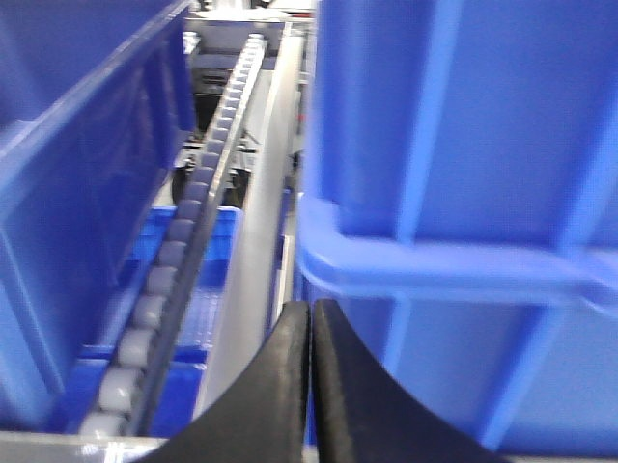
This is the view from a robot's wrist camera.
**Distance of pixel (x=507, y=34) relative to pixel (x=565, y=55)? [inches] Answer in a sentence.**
The distance is about 1.0 inches.

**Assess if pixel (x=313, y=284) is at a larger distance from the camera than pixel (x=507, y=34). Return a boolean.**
True

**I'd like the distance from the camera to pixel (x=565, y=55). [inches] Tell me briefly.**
Around 7.0 inches.

